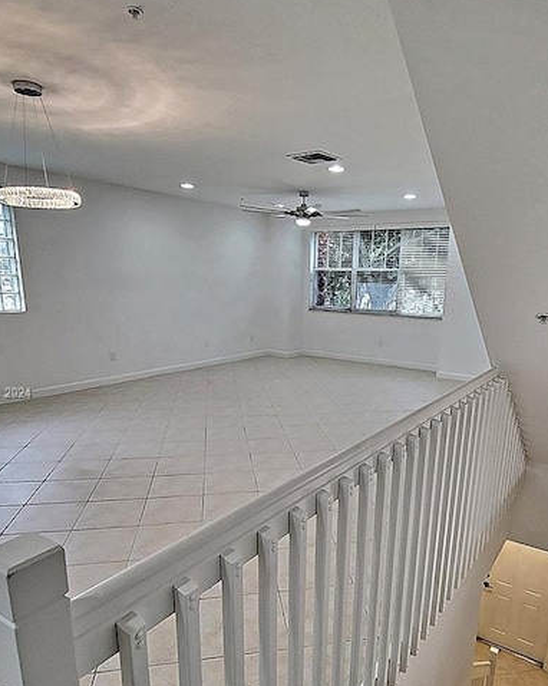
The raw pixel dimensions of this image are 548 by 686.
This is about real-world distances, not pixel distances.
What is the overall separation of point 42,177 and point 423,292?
5.44 m

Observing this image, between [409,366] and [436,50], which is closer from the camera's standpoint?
[436,50]

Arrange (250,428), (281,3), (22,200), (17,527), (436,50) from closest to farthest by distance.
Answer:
(436,50) < (281,3) < (17,527) < (22,200) < (250,428)

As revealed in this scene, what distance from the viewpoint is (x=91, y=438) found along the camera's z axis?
4570mm

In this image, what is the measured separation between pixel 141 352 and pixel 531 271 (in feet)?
18.5

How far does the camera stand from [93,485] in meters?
3.51

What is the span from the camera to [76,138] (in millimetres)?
4356

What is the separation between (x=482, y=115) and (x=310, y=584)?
2298mm

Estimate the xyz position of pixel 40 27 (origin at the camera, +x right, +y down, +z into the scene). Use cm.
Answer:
(-102, -137, 245)

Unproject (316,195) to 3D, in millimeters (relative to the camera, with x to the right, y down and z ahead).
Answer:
(587, -1884, 6759)

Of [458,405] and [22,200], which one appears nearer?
[458,405]

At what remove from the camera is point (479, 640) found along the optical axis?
603 cm

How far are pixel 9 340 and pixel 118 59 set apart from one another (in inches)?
154

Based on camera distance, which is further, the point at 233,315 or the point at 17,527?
the point at 233,315

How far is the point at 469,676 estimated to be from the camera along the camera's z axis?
328 centimetres

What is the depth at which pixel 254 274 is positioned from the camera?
8539mm

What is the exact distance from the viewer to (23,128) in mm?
4232

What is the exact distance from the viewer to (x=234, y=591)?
0.88 meters

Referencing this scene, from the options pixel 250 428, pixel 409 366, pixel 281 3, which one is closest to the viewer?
pixel 281 3

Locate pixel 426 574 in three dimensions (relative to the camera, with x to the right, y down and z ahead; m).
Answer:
(0.68, 1.04, 2.07)

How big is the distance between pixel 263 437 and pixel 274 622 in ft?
11.8

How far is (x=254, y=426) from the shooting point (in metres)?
4.89

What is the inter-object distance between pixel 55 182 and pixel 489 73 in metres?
5.72
